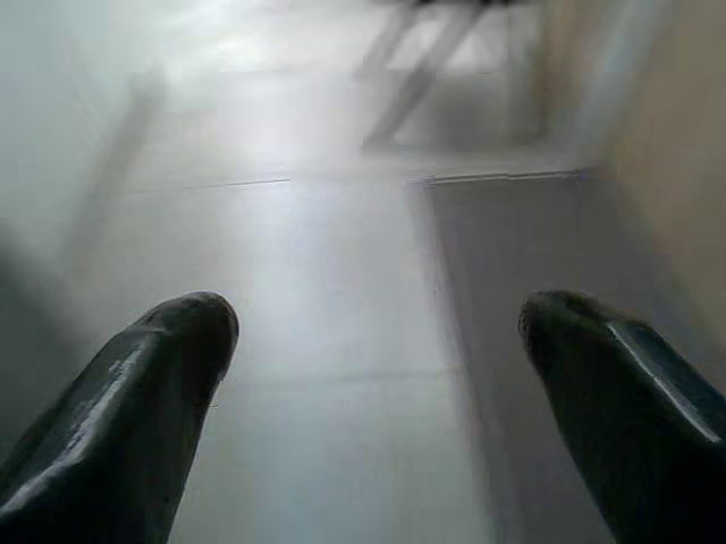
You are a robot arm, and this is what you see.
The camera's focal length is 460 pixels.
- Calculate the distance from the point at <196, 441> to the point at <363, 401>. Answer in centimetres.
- The point at <363, 401> lies at a distance from the point at <196, 441> of about 79.8 cm.
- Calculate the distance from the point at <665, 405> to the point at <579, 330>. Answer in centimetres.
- The point at <579, 330> lies at a distance from the point at <665, 405> of about 1.9 cm.
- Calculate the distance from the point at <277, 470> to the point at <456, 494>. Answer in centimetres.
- The point at <456, 494> lies at a distance from the point at <277, 470> of about 30.8 cm.
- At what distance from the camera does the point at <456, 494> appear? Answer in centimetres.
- Seen from the camera, the point at <456, 494> lies at a depth of 77.1 cm.
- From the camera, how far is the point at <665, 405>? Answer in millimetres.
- From the lens, the point at <665, 405> is about 63 mm away.
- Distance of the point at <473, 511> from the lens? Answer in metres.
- From the lens, the point at <473, 511> is about 0.759 m away.
